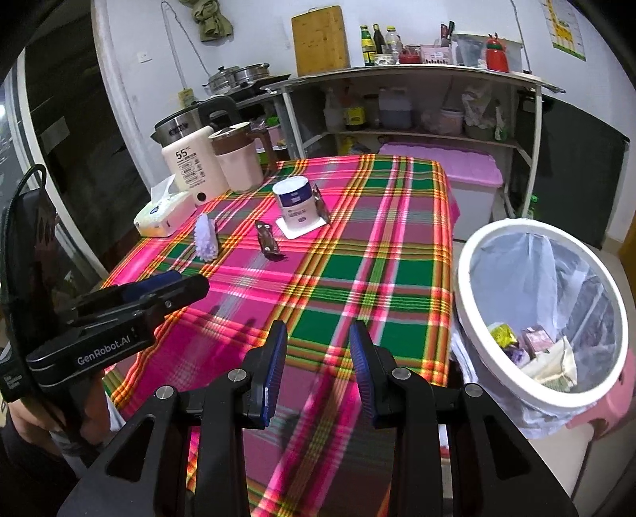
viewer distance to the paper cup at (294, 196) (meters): 0.288
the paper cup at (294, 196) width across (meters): 0.043
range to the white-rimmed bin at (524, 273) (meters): 0.247
